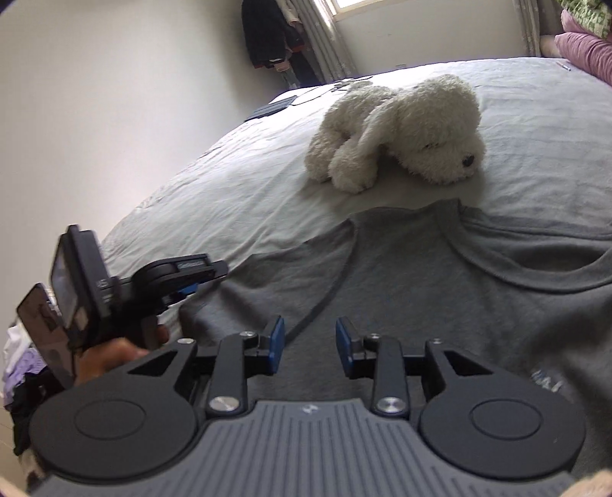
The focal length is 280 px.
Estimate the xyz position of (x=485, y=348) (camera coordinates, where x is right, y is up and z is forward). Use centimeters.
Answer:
(11.7, -6.2, 15.3)

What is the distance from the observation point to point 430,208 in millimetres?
286

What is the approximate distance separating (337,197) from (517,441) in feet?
1.199

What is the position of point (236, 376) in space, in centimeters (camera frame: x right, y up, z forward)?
(-1.9, -3.2, 6.8)

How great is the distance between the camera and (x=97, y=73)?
97.7 centimetres

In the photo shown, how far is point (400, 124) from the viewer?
10.89 inches

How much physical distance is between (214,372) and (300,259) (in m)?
0.237

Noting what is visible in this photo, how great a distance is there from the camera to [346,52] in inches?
73.26

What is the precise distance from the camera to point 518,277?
0.181 m

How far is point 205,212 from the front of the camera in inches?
21.53

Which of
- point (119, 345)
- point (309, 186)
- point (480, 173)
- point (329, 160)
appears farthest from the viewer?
point (309, 186)

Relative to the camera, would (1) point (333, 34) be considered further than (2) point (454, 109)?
Yes

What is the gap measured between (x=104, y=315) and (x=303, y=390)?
0.481ft

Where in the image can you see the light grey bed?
(230, 191)

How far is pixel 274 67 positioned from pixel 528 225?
2.268 metres

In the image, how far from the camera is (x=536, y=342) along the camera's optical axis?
0.134 m

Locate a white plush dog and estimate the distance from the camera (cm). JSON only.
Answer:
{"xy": [402, 130], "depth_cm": 27.5}

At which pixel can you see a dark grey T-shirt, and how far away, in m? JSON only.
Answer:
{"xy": [421, 275], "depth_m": 0.226}

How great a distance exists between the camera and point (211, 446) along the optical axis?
0.042 meters

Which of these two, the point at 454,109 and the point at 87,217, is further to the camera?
the point at 87,217
